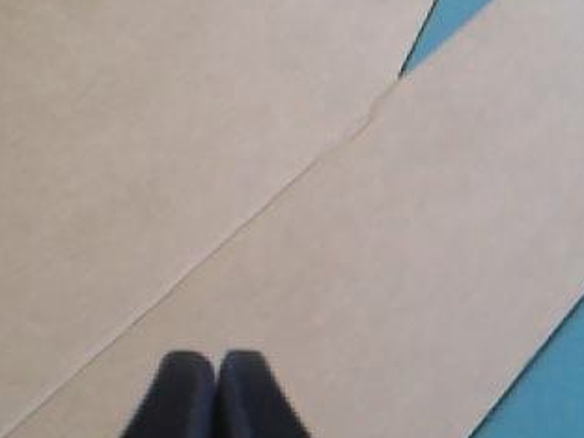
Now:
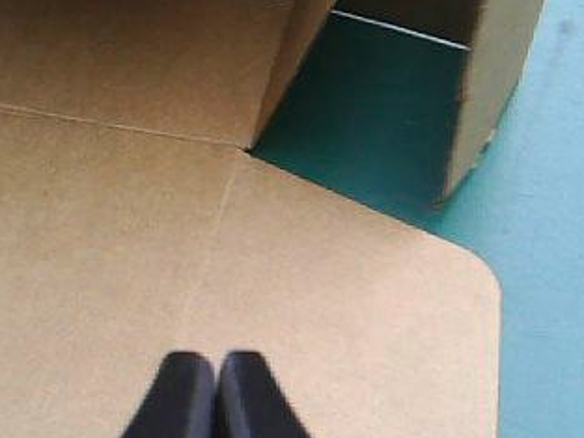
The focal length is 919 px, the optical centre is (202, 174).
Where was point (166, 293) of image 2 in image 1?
[164, 290]
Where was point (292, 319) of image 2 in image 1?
[292, 317]
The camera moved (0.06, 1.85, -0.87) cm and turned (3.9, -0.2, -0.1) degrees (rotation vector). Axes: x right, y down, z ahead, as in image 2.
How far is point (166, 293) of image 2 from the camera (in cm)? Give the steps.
In image 1: (164, 290)
Lens distortion: small
Corrected for the turn = (164, 290) rotated by (-3.9, 0.2, 0.1) degrees = (167, 354)
Shift in y = 354 - 293 = 61 px
Pixels from centre = 354 - 174 = 180 px
Depth = (focal length · move down - pixels from centre · move ahead) / shift = (919 · 1.85 - 180 · (-0.87)) / 61 = (1700.15 - (-156.6)) / 61 = 1856.75 / 61 = 30.4 cm
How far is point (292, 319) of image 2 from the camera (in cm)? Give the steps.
In image 1: (292, 317)
Lens distortion: small
Corrected for the turn = (292, 317) rotated by (-3.9, 0.2, 0.1) degrees = (296, 382)
Shift in y = 382 - 319 = 63 px
Pixels from centre = 382 - 174 = 208 px
Depth = (focal length · move down - pixels from centre · move ahead) / shift = (919 · 1.85 - 208 · (-0.87)) / 63 = (1700.15 - (-180.96)) / 63 = 1881.11 / 63 = 29.9 cm
